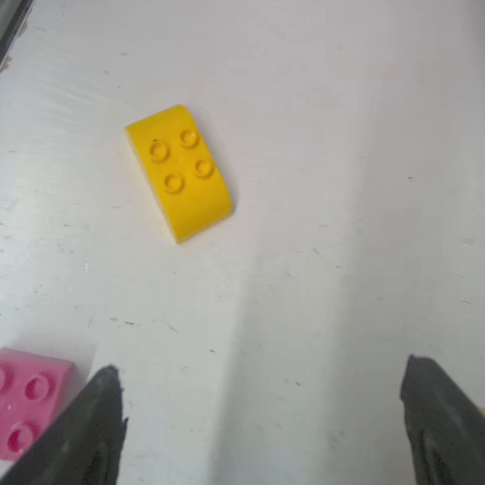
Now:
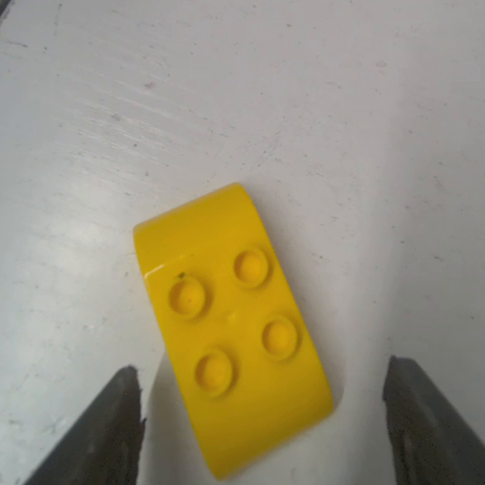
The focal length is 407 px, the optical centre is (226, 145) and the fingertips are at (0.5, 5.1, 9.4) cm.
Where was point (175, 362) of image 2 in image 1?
[154, 177]
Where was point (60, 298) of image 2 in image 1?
[82, 169]
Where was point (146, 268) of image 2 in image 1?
[135, 139]
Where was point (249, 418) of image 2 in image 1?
[191, 203]
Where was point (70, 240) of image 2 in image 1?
[84, 140]
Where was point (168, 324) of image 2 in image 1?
[149, 162]
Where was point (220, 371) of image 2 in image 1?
[176, 181]
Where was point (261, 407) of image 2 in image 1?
[197, 198]
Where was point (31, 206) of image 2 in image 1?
[60, 122]
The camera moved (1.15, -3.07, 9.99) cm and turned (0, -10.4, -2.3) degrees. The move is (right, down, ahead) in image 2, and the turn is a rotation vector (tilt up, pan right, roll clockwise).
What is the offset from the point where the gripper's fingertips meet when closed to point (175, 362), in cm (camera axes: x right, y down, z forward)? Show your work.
Same point in image 1: (154, 177)
Lens distortion: small
Corrected for the turn = (154, 177) rotated by (0, 10.4, 2.3) degrees = (227, 175)
Disparity in y = 175 - 362 = -187 px
Pixels from centre = 175 - 145 = 30 px
Depth = (focal length * move down - pixels from centre * move ahead) / disparity = (407 * (-3.07) - 30 * 9.99) / (-187) = (-1249.49 - 299.7) / (-187) = -1549.19 / (-187) = 8.3 cm
Right of the camera ~ -1.1 cm
Down from the camera ~ 4.1 cm
Offset = (right, down, depth) - fingertips = (-1.1, 4.1, 8.3) - (0.5, 5.1, 9.4) = (-1.6, -1.0, -1.1) cm
Between the fingers? maybe
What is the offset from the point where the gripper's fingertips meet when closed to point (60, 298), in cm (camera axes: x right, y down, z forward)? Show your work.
Same point in image 1: (82, 169)
Lens distortion: small
Corrected for the turn = (82, 169) rotated by (0, 10.4, 2.3) degrees = (160, 164)
Disparity in y = 164 - 298 = -134 px
Pixels from centre = 164 - 145 = 19 px
Depth = (focal length * move down - pixels from centre * move ahead) / disparity = (407 * (-3.07) - 19 * 9.99) / (-134) = (-1249.49 - 189.81) / (-134) = -1439.3 / (-134) = 10.7 cm
Right of the camera ~ -4.4 cm
Down from the camera ~ 3.8 cm
Offset = (right, down, depth) - fingertips = (-4.4, 3.8, 10.7) - (0.5, 5.1, 9.4) = (-4.9, -1.3, 1.3) cm
Between the fingers? no
